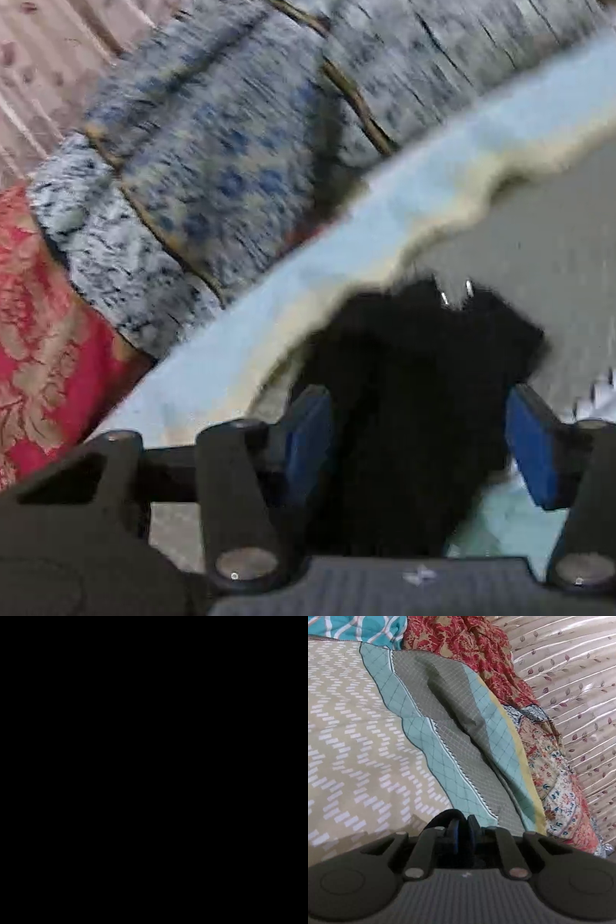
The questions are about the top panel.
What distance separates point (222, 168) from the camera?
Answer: About 53.2 centimetres.
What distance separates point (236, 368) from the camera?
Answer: About 41.6 centimetres.
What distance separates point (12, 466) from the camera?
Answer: About 52.7 centimetres.
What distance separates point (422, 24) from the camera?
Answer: About 47.8 centimetres.
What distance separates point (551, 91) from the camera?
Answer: About 37.6 centimetres.
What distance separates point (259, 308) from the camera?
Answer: About 44.6 centimetres.
